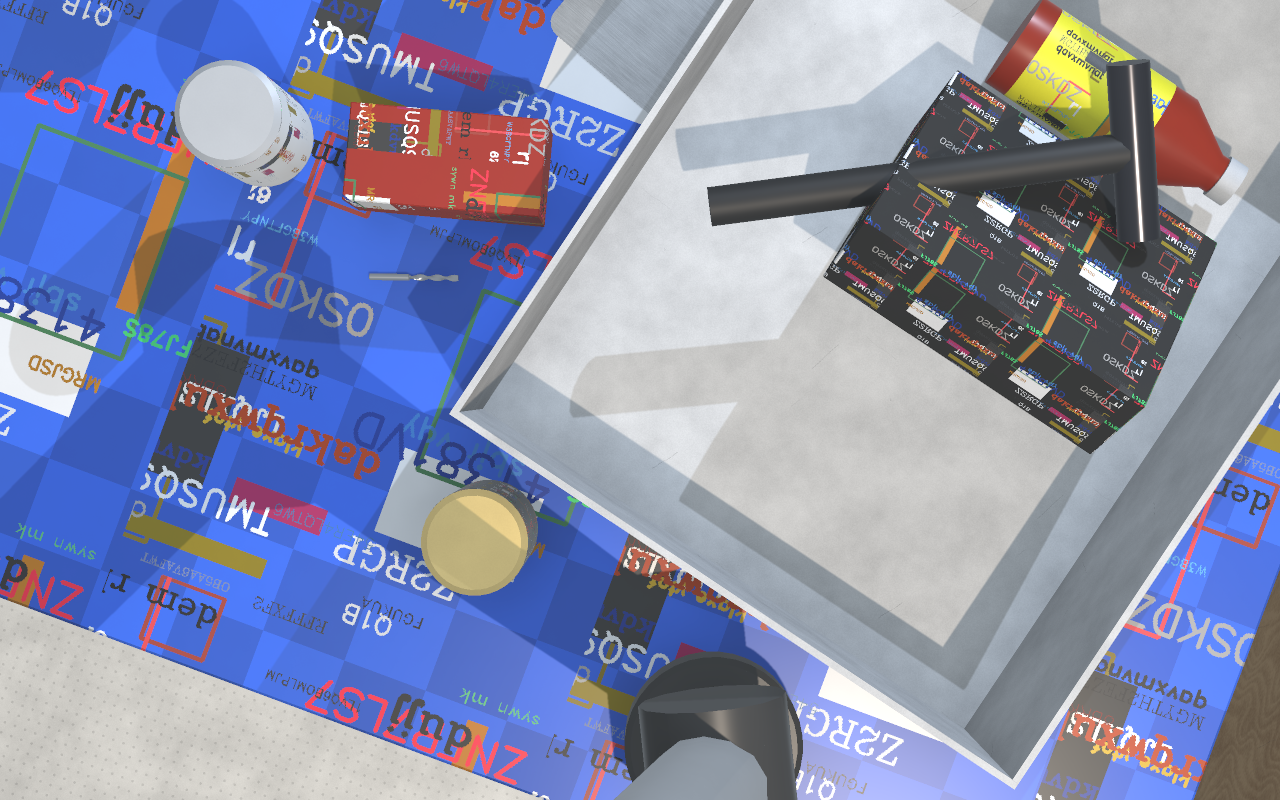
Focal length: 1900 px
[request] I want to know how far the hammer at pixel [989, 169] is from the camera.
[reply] 1.17 m
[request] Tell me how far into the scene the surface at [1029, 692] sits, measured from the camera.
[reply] 1.20 m
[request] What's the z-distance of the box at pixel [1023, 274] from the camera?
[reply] 1.16 m
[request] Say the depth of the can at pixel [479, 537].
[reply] 1.16 m
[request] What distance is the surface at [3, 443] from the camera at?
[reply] 1.29 m
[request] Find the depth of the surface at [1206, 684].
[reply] 1.29 m
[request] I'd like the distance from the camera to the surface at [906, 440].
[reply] 1.28 m
